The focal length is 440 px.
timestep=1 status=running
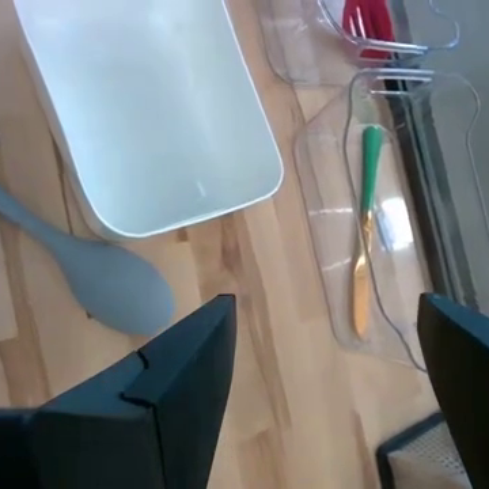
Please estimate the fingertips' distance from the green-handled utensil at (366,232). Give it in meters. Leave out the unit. 0.365
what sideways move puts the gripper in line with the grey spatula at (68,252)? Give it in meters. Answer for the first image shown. 0.176 to the left
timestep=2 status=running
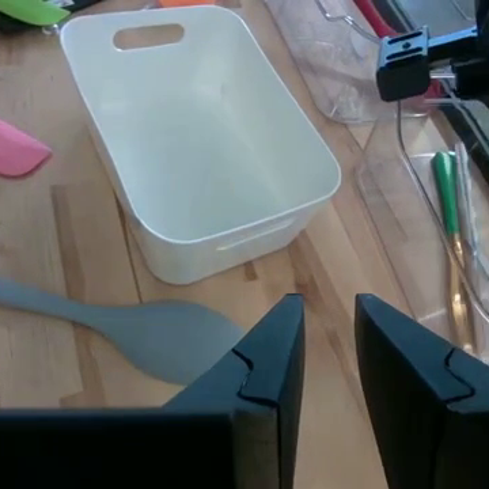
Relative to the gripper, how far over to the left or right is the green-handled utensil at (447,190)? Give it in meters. 0.136 to the right
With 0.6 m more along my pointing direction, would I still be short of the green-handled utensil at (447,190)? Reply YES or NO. NO
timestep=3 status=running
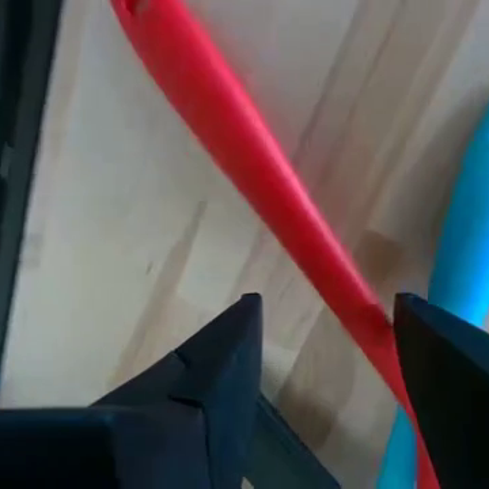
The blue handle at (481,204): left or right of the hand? right
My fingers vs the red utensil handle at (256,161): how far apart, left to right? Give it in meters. 0.020 to the left
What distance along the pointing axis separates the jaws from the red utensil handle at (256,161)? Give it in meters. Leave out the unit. 0.013
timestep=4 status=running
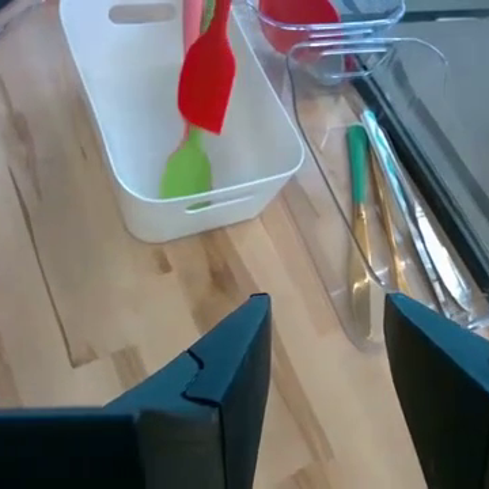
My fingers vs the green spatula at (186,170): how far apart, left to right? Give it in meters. 0.100 to the left
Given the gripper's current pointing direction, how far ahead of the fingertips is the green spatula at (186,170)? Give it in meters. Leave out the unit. 0.259
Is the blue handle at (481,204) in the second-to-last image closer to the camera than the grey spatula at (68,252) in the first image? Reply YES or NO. YES
